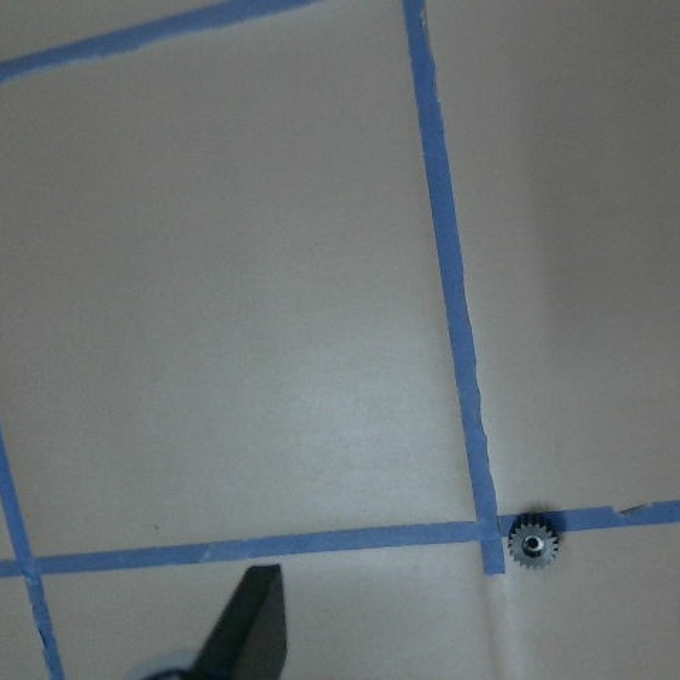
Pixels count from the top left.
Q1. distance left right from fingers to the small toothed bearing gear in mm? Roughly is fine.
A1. 33 mm right

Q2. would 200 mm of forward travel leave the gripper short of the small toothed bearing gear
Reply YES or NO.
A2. NO

